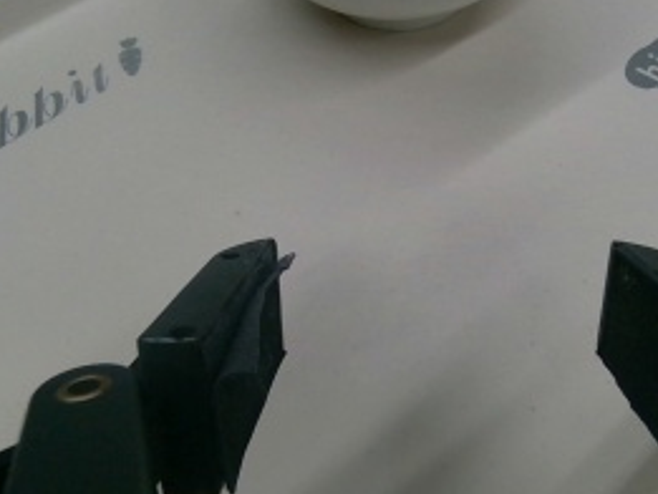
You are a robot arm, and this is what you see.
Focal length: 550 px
[request] Can you estimate how far point (301, 46) is from point (402, 477), in cm?
[reply] 15.3
[request] checking depth order, point (306, 210) or point (402, 477) nearer the camera?
[reply] point (402, 477)
[request] Need depth of point (301, 46) from the camera. (Unit: cm)
[reply] 20.5
[request] depth from camera for point (150, 207)
(Unit: cm)
[reply] 17.9
[request] distance from camera to point (639, 3), in cm?
[reply] 19.5
